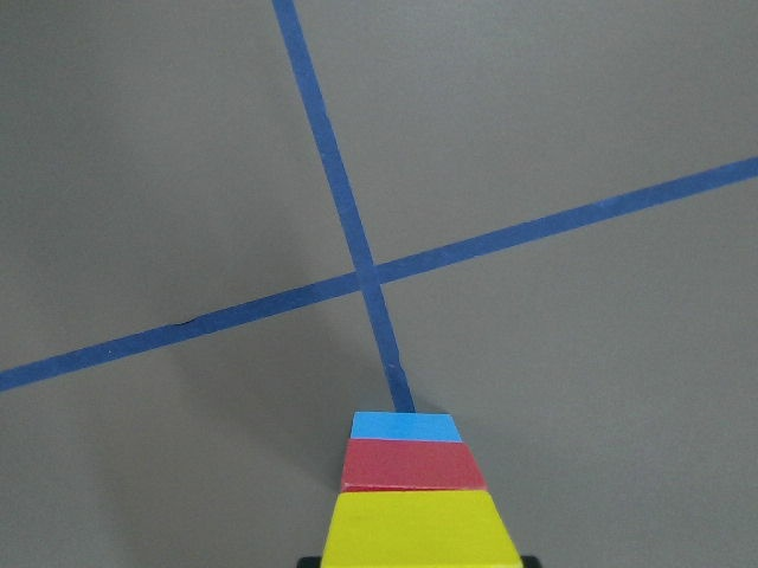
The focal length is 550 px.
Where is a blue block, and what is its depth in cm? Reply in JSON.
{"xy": [424, 425], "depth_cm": 25.5}
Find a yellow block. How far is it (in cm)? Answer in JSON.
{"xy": [398, 529], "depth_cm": 16.0}
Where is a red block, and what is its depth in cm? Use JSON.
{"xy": [377, 464], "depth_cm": 20.7}
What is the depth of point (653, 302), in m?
0.282
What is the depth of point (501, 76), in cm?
27.3
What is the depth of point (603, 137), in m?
0.276
